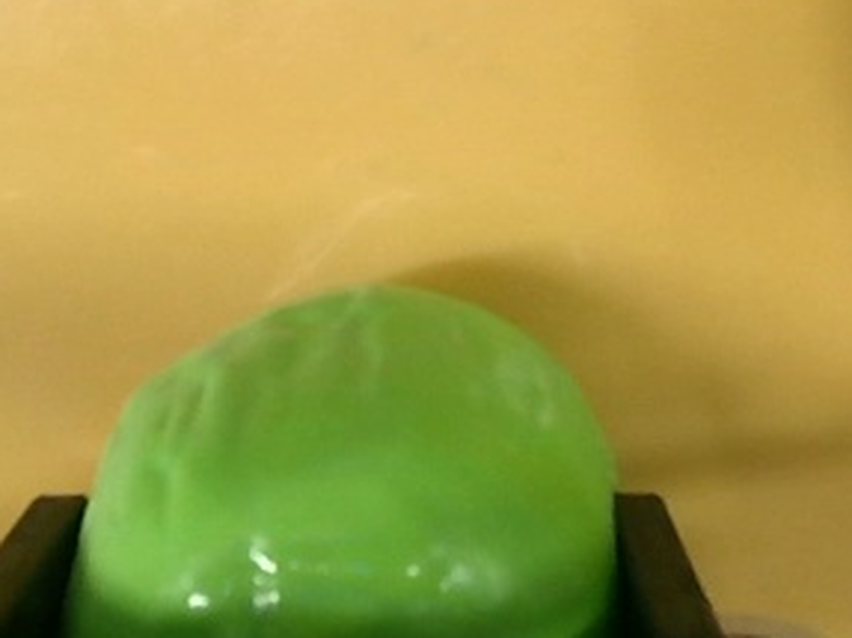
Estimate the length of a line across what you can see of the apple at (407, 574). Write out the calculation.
Actual size ~ 6.1 cm
Endpoints: (72, 574), (615, 574)
Apparent size = 615 - 72 = 543 px
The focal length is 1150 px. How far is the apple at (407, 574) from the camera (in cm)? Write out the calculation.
Distance from the camera = focal length * actual size / apparent size = 1150 * 6.1 / 543 = 12.9 cm
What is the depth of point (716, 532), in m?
0.173
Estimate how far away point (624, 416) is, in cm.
17.4
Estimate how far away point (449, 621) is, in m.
0.119
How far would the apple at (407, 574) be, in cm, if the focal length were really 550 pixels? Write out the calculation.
Distance from the camera = focal length * actual size / apparent size = 550 * 6.1 / 543 = 6.2 cm
